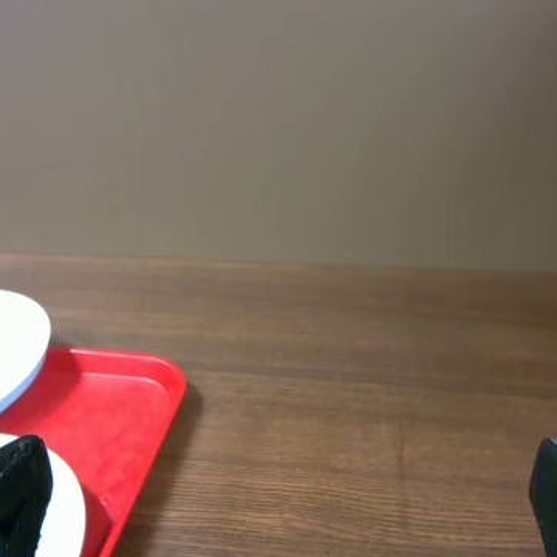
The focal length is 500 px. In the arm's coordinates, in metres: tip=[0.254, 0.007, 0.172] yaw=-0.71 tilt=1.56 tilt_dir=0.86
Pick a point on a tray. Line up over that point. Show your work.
Tray: pixel (118, 410)
Where the gripper would land: below the image
Gap right in the image ≈ -0.124 m
Gap up in the image ≈ 0.221 m
Image right, in the arm's axes = (cos(yaw), sin(yaw)) = (cos(-0.71), sin(-0.71)) = (0.758, -0.652)
Image up, in the arm's axes = (-sin(yaw), cos(yaw)) = (0.652, 0.758)
Move = gap right · image right + gap up · image up = -0.124 · (0.758, -0.652) + 0.221 · (0.652, 0.758) = (0.050, 0.248) m
Target = tip + move = (0.254, 0.007) + (0.050, 0.248) = (0.304, 0.255) m
Distance to move = √(0.050² + 0.248²) = 0.253 m
Lined up to begin with (within 0.02 m)? 0.253 ≥ 0.02, so no
